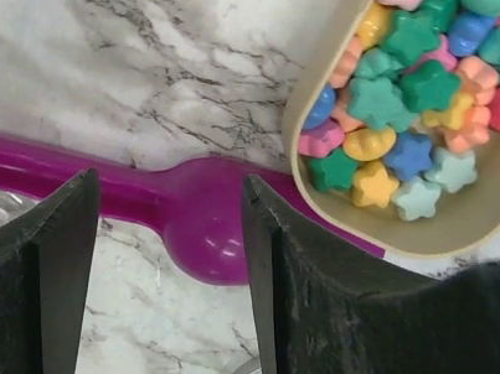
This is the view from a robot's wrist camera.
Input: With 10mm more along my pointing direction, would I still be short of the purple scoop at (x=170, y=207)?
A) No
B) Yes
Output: B) Yes
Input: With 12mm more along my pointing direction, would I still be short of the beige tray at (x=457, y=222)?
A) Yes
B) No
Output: A) Yes
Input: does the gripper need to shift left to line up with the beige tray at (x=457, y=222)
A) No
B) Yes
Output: A) No
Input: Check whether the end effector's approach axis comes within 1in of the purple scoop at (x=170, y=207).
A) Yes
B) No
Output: B) No
